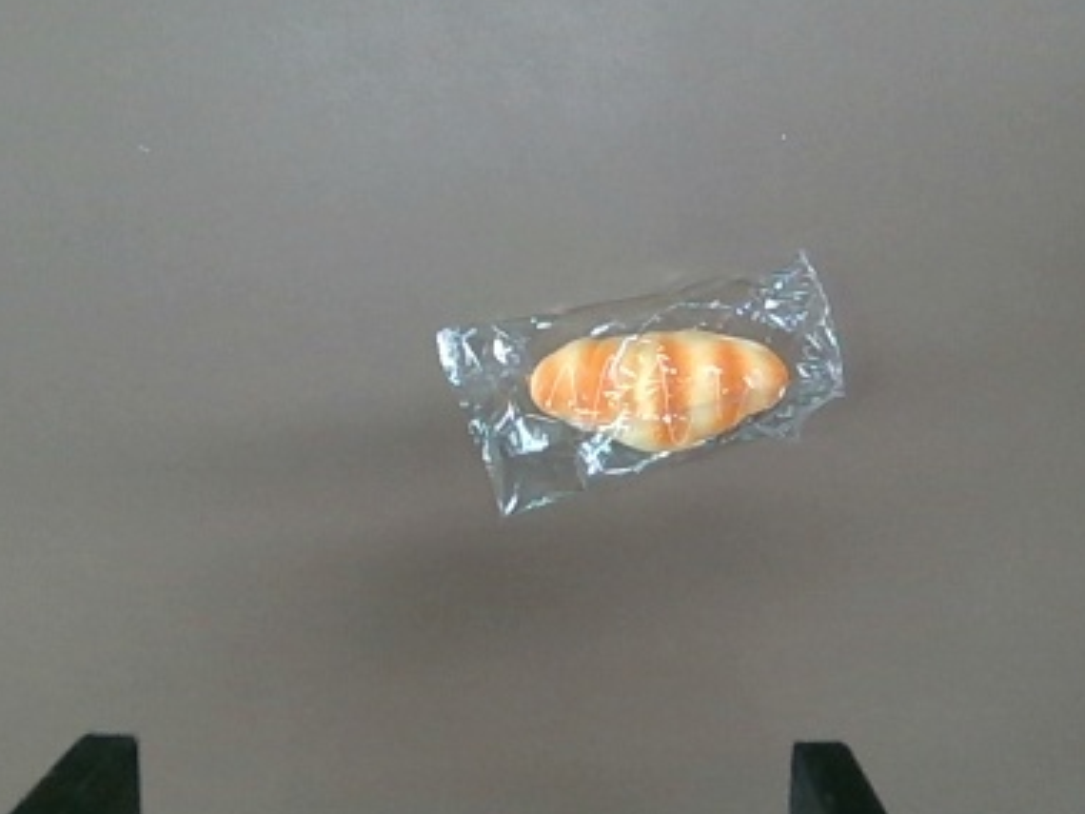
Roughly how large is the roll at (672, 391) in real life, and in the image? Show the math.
Actual size ≈ 13.2 cm
Endpoints: (533, 405), (789, 381)
Size in pixels = √((789 − 533)² + (405 − 381)²) = 257 px
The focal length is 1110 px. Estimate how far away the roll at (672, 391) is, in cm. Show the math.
Depth = focal length × actual size ÷ size in pixels = 1110 × 13.2 ÷ 257 = 57.0 cm
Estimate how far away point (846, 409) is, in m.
0.590
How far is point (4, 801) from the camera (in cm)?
61.9
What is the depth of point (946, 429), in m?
0.592
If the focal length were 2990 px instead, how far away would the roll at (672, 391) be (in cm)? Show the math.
Depth = focal length × actual size ÷ size in pixels = 2990 × 13.2 ÷ 257 = 153.6 cm
